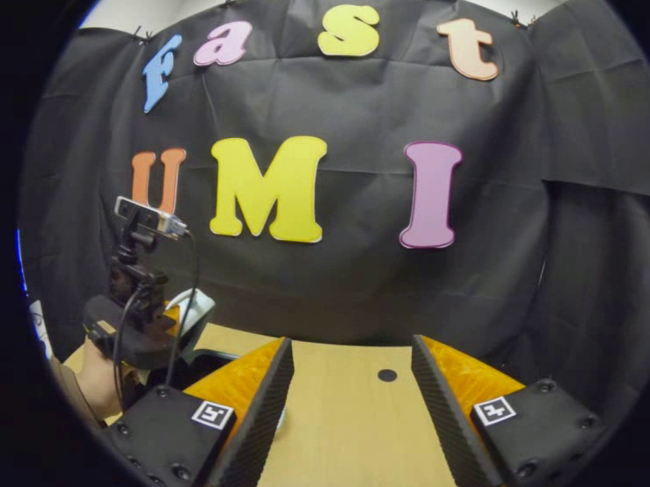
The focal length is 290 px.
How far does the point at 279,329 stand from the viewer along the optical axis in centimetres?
87.6

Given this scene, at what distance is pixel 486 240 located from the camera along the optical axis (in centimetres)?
75.0

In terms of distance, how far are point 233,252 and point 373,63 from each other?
2.455ft

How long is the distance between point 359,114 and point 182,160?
566 millimetres

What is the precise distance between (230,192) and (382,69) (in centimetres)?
59.6

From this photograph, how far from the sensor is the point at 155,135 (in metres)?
0.808

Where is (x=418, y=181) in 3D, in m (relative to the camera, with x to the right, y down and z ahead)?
(0.245, -0.189, 0.721)

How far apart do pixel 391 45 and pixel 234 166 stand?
0.624 metres

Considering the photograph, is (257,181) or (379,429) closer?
(379,429)

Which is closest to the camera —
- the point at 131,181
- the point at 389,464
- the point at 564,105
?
the point at 389,464

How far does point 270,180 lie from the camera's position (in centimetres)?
77.6

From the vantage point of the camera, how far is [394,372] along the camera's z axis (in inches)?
29.77

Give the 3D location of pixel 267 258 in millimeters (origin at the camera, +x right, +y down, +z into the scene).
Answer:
(-165, 46, 822)

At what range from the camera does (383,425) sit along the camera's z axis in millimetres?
542

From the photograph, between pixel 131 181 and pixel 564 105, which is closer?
pixel 564 105

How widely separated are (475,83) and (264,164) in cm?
67.9

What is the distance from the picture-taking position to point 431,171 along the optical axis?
71.1 cm

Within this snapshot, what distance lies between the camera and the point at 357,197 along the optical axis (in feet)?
2.482

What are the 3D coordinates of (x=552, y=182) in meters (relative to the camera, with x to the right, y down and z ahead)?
(0.745, -0.237, 0.718)

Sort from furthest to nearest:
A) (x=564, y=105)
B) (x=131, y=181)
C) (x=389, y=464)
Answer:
(x=131, y=181) → (x=564, y=105) → (x=389, y=464)

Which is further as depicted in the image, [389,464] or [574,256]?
[574,256]

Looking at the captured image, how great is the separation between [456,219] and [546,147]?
0.450 metres

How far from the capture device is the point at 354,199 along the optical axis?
2.490 feet
